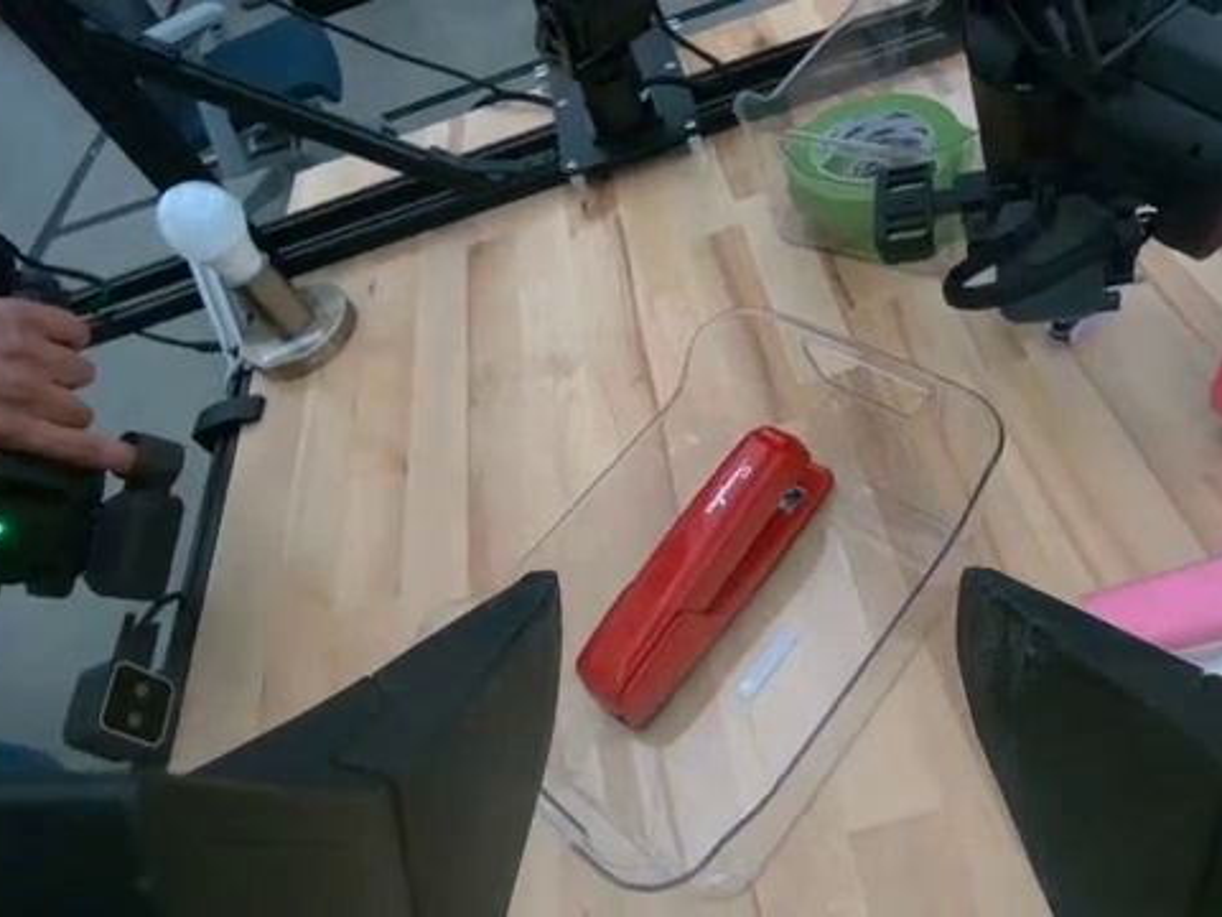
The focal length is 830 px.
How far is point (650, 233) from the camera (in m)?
0.670
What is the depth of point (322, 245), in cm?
75.6
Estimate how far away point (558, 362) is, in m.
0.609
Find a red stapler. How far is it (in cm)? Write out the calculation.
Pixel: (731, 536)
Opposite edges: (602, 703), (800, 445)
Size in the image = sqrt((800 - 602)^2 + (703 - 445)^2) = 325 px
Actual size ≈ 16.7 cm
Depth = focal length * actual size / size in the image = 830 * 16.7 / 325 = 42.6 cm
